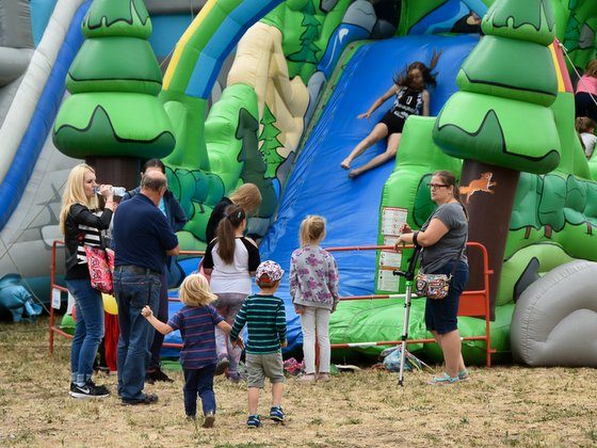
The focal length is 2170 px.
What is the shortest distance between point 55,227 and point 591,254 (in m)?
5.59

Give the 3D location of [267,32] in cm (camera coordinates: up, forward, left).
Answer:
(182, 2061, 30)

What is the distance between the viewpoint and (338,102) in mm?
21052

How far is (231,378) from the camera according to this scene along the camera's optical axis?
14.1m

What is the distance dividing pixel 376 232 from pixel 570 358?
287 centimetres

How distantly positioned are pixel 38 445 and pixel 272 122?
10.4 metres

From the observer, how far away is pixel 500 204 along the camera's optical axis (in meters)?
15.7

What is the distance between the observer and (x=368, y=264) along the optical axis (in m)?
17.7

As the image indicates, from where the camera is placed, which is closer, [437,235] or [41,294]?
[437,235]

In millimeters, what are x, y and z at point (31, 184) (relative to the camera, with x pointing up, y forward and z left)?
(373, 20196, 2490)

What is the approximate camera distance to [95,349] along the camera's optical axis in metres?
12.9

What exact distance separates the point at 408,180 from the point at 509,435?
5800 mm

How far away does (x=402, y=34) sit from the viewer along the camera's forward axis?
71.8 feet

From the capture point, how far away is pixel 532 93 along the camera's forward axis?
15.5m

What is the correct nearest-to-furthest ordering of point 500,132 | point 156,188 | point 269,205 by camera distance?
point 156,188 → point 500,132 → point 269,205

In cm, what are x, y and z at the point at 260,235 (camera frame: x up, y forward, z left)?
(-10, 1972, 34)

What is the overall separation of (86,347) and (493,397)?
2451 mm

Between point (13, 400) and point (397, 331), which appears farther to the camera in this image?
point (397, 331)

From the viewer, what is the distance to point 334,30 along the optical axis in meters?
21.5

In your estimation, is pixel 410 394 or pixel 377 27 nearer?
pixel 410 394

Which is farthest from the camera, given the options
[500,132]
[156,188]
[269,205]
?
[269,205]

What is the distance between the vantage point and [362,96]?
20.8 meters

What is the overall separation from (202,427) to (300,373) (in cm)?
351
